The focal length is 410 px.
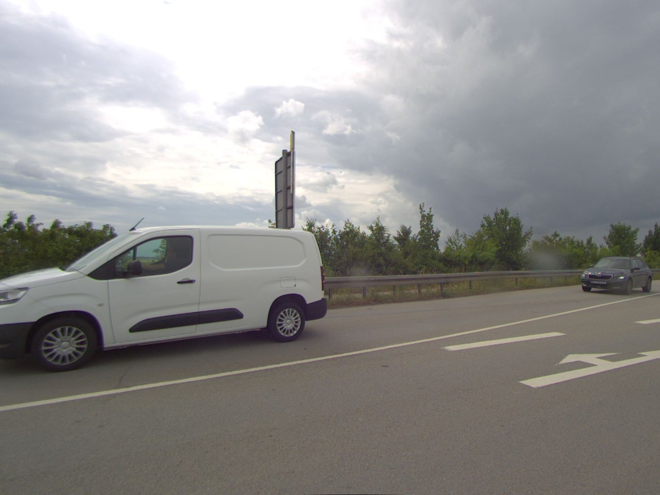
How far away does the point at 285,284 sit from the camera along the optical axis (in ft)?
21.9

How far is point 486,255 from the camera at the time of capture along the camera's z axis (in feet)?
77.8

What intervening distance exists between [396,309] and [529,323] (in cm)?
323

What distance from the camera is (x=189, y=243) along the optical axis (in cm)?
598

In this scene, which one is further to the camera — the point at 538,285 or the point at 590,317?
the point at 538,285

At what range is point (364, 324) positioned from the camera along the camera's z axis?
27.1 ft

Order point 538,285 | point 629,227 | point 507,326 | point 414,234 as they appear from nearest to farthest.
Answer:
point 507,326 → point 538,285 → point 414,234 → point 629,227

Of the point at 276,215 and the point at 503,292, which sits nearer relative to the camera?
the point at 503,292

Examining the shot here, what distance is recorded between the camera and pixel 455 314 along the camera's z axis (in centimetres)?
969

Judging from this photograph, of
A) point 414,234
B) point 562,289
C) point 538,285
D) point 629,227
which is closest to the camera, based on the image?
point 562,289

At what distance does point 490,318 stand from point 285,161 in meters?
9.50

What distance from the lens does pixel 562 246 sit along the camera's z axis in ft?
104

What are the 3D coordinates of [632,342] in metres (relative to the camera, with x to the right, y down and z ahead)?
(5.31, 1.60, 6.80)

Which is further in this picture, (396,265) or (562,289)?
(396,265)

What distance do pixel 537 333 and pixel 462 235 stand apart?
2024 centimetres

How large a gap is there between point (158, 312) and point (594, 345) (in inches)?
270

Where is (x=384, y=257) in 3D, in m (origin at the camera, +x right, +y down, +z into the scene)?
(2.75, 0.46, 20.44)

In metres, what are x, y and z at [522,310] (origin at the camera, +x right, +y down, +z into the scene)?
(5.12, 1.62, 10.51)

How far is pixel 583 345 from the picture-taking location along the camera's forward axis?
6.57m

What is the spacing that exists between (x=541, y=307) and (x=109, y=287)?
35.1 feet

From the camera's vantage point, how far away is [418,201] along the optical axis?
77.8ft

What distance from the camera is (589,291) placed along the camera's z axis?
1613 cm

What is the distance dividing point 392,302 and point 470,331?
3.89 meters
